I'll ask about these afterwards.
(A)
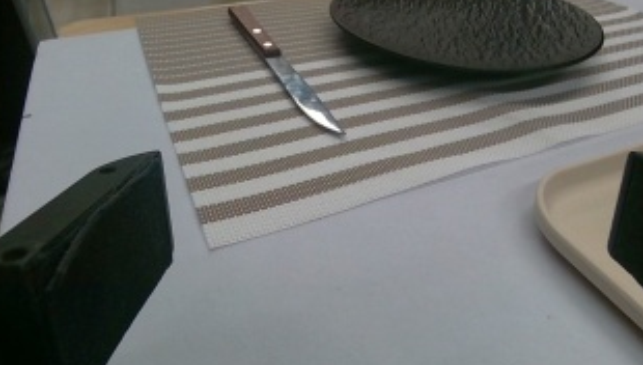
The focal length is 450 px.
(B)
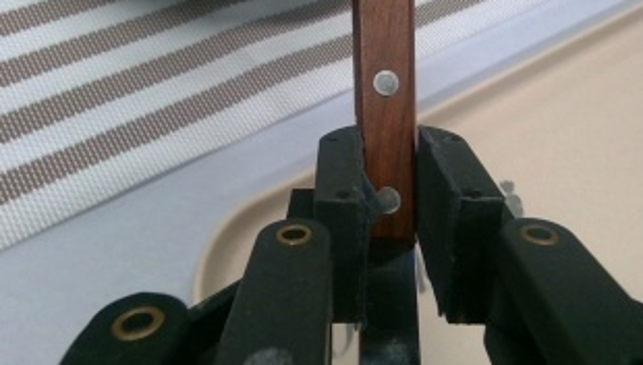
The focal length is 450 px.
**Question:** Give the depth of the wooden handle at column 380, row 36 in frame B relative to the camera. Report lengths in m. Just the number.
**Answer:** 0.098

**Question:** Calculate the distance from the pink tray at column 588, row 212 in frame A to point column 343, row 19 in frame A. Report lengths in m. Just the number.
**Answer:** 0.218

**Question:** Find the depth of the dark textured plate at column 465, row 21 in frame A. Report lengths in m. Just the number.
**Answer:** 0.368

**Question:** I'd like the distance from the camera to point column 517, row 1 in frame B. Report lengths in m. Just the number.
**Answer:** 0.225

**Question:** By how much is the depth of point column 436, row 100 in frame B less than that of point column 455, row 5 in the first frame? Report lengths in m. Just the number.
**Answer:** 0.196

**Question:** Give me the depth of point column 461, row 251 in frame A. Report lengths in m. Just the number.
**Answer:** 0.185

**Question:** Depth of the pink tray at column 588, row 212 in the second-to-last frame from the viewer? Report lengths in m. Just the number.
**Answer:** 0.198

